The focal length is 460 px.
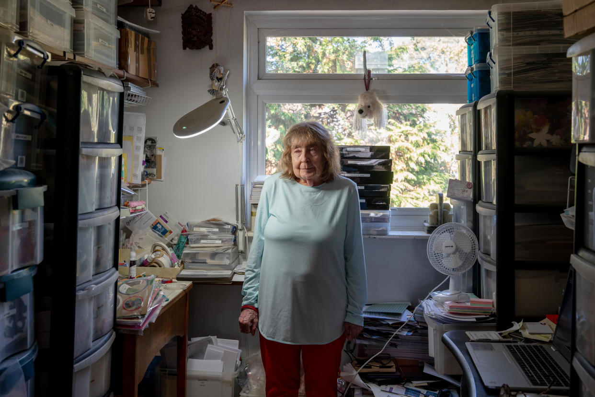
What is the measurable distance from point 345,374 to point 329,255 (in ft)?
2.73

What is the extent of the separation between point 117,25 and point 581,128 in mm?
2120

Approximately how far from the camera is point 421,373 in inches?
90.1

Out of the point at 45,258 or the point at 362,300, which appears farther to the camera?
the point at 362,300

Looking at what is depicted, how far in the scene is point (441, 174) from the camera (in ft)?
8.97

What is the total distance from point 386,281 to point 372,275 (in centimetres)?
8

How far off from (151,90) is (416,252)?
177cm

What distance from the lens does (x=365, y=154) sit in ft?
8.24

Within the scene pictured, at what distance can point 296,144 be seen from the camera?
5.99 feet

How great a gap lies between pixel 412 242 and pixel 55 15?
2.00 metres

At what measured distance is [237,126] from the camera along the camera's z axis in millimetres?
2449

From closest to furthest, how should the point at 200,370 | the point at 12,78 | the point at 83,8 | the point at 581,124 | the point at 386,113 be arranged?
the point at 581,124
the point at 12,78
the point at 83,8
the point at 200,370
the point at 386,113

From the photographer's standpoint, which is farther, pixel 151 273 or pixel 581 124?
pixel 151 273

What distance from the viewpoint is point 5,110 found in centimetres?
108

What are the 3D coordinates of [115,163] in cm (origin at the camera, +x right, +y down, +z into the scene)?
(-61, -12, 155)

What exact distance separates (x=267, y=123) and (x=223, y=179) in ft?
1.45

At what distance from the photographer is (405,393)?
2.08m

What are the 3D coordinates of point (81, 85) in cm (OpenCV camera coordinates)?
(-62, -32, 132)

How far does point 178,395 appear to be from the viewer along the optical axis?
2.21 m

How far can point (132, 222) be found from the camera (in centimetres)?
255

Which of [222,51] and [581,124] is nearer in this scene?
[581,124]

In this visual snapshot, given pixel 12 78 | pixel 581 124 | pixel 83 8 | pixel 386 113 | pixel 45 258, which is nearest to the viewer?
pixel 581 124

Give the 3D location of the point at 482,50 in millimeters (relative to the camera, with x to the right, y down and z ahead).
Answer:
(908, -725, 2258)
